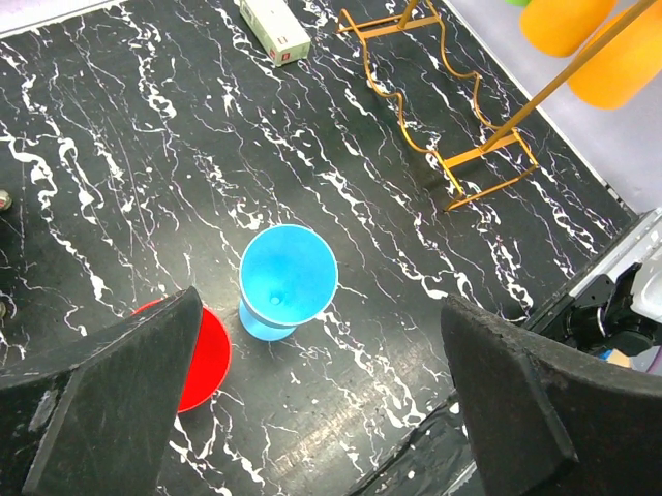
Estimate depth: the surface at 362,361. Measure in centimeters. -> 48.7 cm
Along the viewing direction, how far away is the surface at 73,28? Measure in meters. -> 0.543 m
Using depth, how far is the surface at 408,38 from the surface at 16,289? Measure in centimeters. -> 66.2 cm
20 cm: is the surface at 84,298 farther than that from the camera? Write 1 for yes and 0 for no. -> 1
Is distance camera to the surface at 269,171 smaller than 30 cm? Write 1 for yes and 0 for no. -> 0
